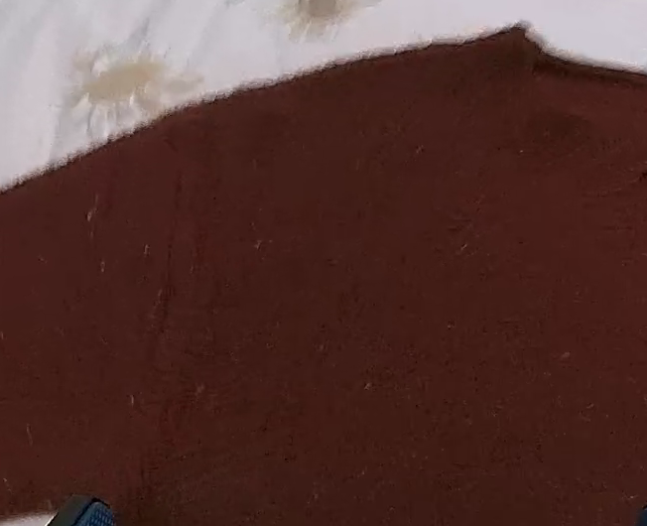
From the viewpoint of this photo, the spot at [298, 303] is 22.6 cm away.
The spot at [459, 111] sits 26.0 cm from the camera.
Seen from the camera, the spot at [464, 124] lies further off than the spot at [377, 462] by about 6.1 cm.
